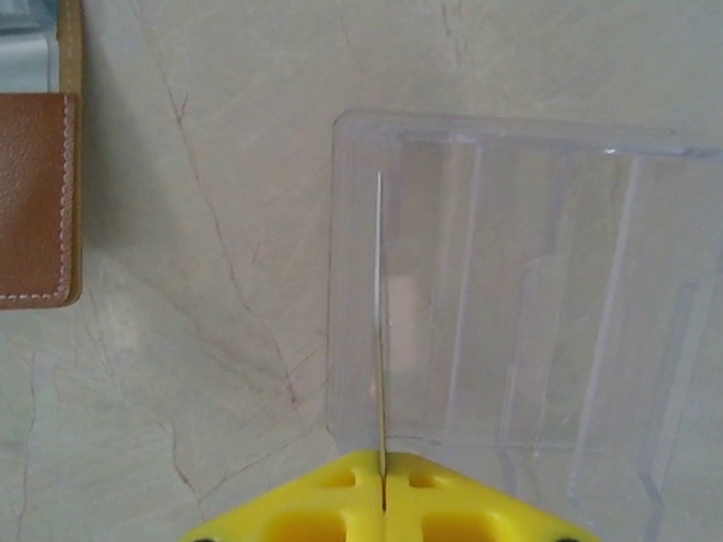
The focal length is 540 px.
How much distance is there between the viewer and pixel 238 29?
0.149 metres

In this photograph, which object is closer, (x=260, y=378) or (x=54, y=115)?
(x=54, y=115)

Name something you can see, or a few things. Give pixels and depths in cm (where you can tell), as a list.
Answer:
- clear plastic tray (573, 334)
- thin credit card (381, 320): 17.0 cm

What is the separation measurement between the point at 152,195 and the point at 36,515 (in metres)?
0.137

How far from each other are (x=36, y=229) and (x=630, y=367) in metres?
0.180

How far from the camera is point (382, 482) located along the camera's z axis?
0.255 ft

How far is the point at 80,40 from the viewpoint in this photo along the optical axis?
0.489 ft

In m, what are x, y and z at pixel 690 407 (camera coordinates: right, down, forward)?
(0.110, 0.045, 0.174)

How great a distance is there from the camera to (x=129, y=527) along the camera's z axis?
20.4 cm

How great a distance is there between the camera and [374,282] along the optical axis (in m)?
0.168

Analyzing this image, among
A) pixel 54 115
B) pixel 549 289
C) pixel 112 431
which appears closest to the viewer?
pixel 54 115

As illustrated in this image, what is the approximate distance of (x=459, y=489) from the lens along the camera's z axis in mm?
75

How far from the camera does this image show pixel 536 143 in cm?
15.3

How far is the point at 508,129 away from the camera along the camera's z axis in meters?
0.152

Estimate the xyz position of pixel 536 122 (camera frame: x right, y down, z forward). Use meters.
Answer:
(0.050, -0.042, 0.151)

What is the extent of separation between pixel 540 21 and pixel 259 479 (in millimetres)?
173

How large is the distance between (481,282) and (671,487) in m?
0.104
